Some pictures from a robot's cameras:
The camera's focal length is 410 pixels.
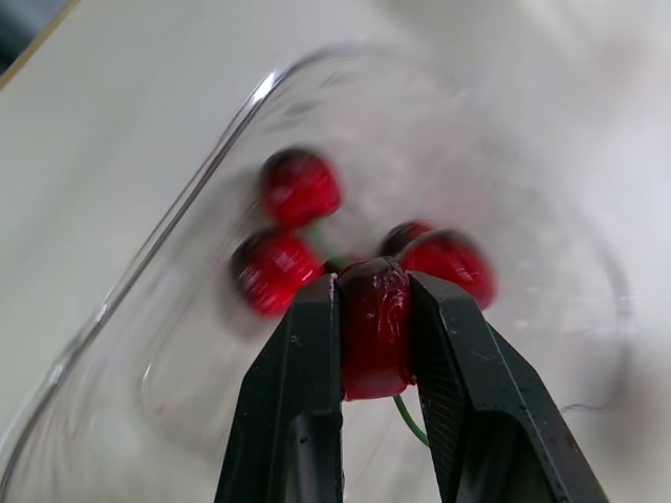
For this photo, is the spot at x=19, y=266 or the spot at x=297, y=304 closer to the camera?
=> the spot at x=297, y=304
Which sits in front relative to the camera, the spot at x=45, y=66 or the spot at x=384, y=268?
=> the spot at x=384, y=268
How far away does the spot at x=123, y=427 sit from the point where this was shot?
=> 5.7 inches
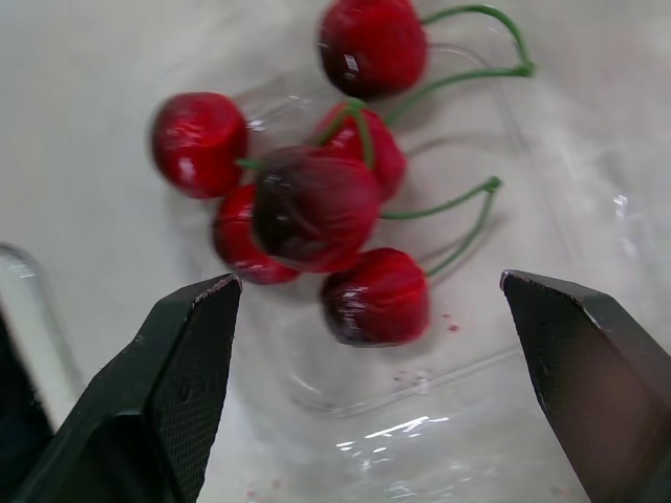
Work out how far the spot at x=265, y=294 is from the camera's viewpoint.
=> 5.9 inches
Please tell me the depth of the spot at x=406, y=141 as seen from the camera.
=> 5.4 inches
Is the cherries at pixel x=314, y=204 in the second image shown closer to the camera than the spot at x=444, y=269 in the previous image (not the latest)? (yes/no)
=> yes
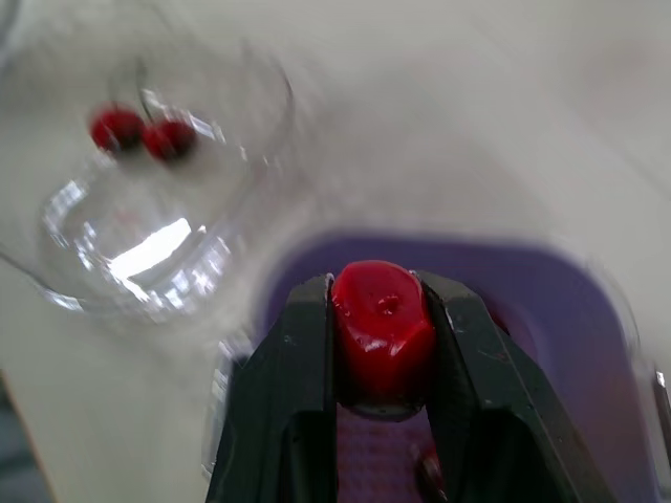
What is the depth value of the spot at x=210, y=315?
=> 9.1 inches
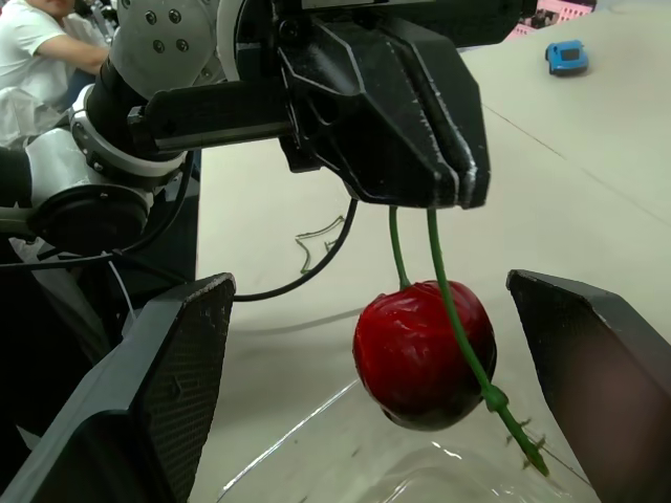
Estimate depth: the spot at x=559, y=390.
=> 3.1 inches
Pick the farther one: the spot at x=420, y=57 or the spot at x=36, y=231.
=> the spot at x=36, y=231
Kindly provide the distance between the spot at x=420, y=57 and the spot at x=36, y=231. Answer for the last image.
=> 10.6 inches
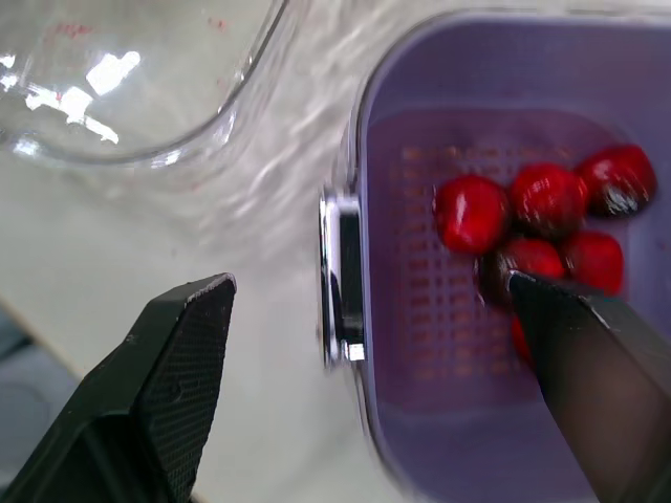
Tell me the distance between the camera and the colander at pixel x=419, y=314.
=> 6.9 inches
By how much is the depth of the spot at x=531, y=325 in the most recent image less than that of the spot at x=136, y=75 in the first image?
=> 2.5 inches
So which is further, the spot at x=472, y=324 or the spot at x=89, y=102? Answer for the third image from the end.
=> the spot at x=89, y=102
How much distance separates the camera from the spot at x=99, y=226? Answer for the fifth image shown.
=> 6.8 inches
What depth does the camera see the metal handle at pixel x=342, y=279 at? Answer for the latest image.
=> 4.3 inches
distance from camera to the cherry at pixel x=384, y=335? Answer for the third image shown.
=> 2.8 inches
